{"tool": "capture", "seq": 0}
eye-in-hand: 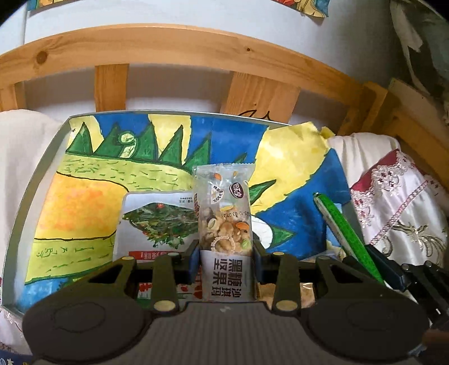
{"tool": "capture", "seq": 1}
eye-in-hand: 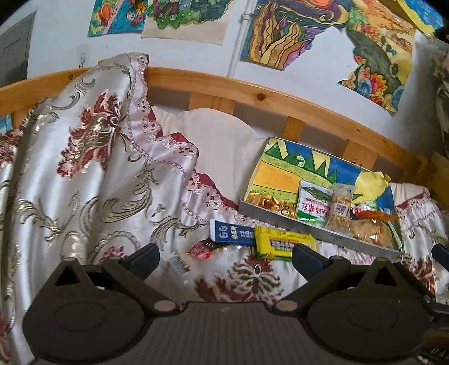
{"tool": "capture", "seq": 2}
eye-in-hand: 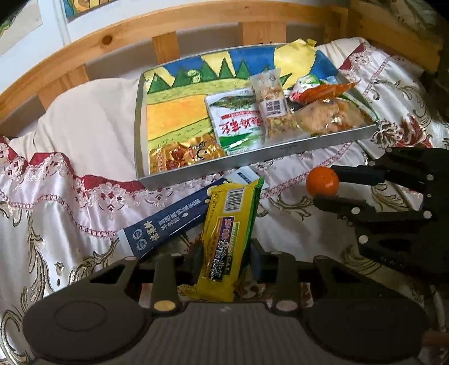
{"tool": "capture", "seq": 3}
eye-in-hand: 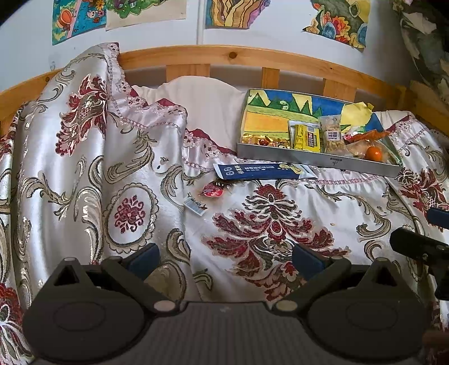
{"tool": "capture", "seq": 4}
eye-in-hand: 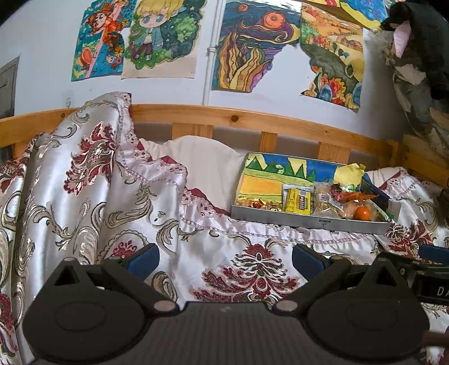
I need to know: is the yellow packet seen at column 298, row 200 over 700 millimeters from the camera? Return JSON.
{"answer": false}
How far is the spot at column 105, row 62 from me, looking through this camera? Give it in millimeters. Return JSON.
{"answer_mm": 523}
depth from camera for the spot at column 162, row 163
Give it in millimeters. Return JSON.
{"answer_mm": 414}
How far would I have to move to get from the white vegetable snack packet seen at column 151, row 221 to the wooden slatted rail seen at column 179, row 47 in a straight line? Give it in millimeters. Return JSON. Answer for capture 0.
{"answer_mm": 206}
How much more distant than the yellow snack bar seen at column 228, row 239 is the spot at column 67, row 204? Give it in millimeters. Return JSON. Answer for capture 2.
{"answer_mm": 40}
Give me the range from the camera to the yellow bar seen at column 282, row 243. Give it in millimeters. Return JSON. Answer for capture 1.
{"answer_mm": 288}
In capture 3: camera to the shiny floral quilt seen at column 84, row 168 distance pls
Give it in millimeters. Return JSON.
{"answer_mm": 177}
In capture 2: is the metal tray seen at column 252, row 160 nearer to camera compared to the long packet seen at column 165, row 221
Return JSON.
{"answer": false}
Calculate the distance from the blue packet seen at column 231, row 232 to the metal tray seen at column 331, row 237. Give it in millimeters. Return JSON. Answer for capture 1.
{"answer_mm": 178}
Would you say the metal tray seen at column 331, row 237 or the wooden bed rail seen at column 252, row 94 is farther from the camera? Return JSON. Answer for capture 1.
{"answer": "wooden bed rail"}
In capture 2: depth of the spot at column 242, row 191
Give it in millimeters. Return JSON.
{"answer_mm": 170}
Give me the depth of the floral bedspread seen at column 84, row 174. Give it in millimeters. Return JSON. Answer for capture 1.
{"answer_mm": 201}
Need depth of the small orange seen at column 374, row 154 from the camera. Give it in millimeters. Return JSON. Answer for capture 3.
{"answer_mm": 312}
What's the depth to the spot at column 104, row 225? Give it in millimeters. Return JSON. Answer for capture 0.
{"answer_mm": 177}
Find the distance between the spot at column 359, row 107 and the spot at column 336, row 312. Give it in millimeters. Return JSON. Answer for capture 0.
{"answer_mm": 437}
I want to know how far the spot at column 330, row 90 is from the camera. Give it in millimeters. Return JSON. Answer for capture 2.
{"answer_mm": 226}
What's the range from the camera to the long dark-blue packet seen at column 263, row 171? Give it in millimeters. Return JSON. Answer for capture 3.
{"answer_mm": 313}
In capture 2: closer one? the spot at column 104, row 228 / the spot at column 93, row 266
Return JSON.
{"answer": "spot at column 93, row 266"}
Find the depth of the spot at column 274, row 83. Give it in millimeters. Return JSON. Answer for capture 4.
{"answer_mm": 573}
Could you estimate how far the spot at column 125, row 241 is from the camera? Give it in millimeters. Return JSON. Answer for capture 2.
{"answer_mm": 194}
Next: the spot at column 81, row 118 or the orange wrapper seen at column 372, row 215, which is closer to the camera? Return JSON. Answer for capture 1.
{"answer": "spot at column 81, row 118"}
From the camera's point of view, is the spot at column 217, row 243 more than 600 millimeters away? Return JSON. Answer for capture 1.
{"answer": false}
